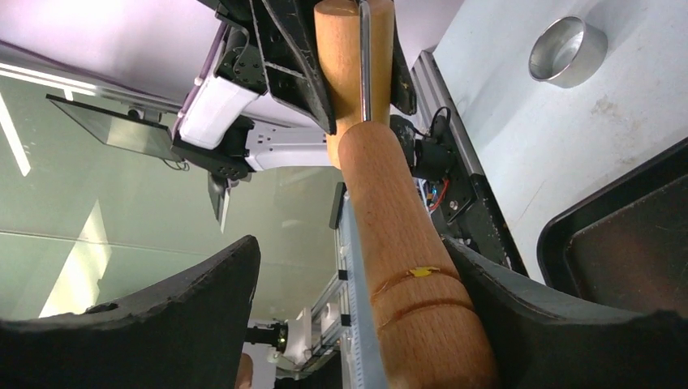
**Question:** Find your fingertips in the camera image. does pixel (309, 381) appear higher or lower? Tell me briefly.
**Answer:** Pixel (309, 381) is lower in the camera image.

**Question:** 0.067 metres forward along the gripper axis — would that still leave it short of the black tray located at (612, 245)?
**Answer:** yes

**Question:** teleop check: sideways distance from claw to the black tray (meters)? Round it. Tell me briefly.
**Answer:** Looks like 0.25 metres right.

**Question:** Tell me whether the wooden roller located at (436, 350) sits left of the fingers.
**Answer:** no

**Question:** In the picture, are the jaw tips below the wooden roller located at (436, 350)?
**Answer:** No.

